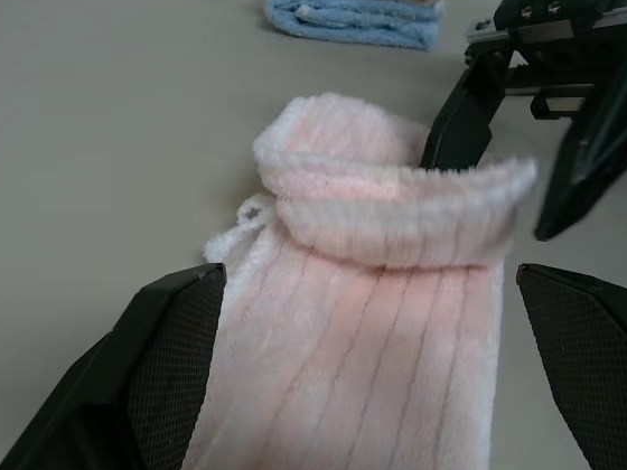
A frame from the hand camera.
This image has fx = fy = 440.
Which one's nearer, pixel (336,290) or pixel (347,422)?
=> Pixel (347,422)
Which one's nearer, pixel (33,432) or pixel (424,416)?
=> Pixel (33,432)
Which one's nearer, pixel (457,398) or pixel (559,394)?
=> Pixel (559,394)
